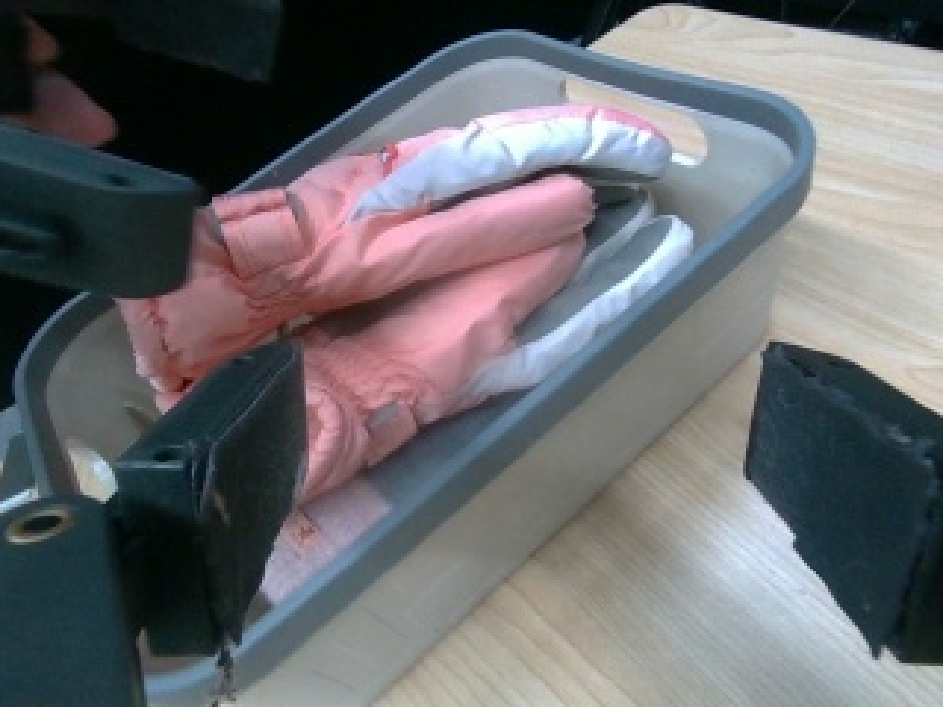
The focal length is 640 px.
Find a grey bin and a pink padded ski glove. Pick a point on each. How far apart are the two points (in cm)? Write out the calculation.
Grey bin: pixel (484, 484), depth ≈ 17.0 cm
Pink padded ski glove: pixel (307, 248), depth ≈ 19.5 cm
Difference in the image plane ≈ 8.5 cm
Depth difference = 19.5 - 17.0 = 2.5 cm
Distance = sqrt(difference in the image plane^2 + depth difference^2) = sqrt(8.5^2 + 2.5^2) = 8.9 cm
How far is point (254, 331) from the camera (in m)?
0.201
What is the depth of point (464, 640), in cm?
22.2
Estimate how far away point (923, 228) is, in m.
0.272
